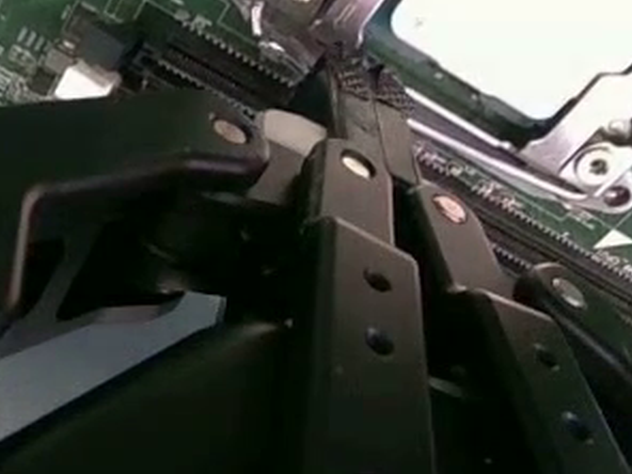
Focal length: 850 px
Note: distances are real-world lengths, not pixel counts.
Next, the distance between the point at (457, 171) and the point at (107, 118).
9.6 centimetres.
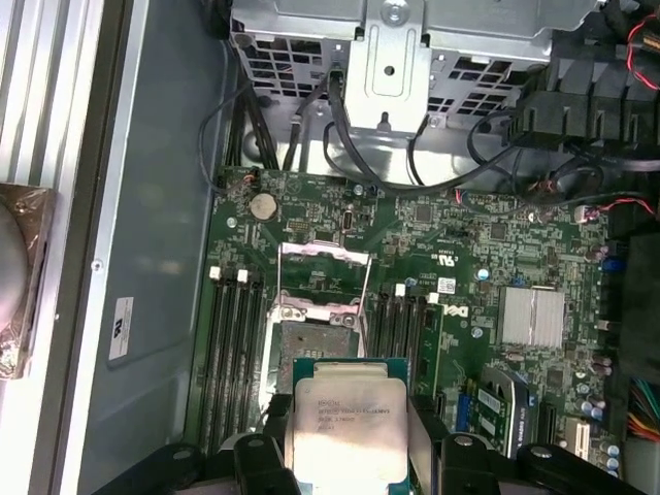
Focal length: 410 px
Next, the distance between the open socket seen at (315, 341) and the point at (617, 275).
22.9 centimetres.
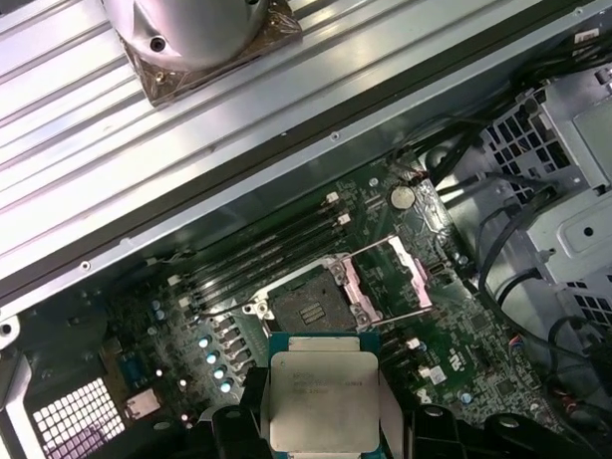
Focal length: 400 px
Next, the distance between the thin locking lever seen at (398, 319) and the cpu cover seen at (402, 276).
4.8 centimetres.
